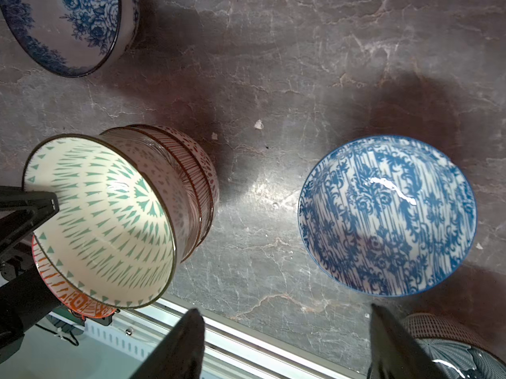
end effector proximity winner the blue-white patterned bowl at column 386, row 214 vs the cream lattice bowl at column 102, row 222 = blue-white patterned bowl
lateral correction for the pinkish striped bowl at column 200, row 185 = left
gripper approach distance the pinkish striped bowl at column 200, row 185 (millimeters) = 113
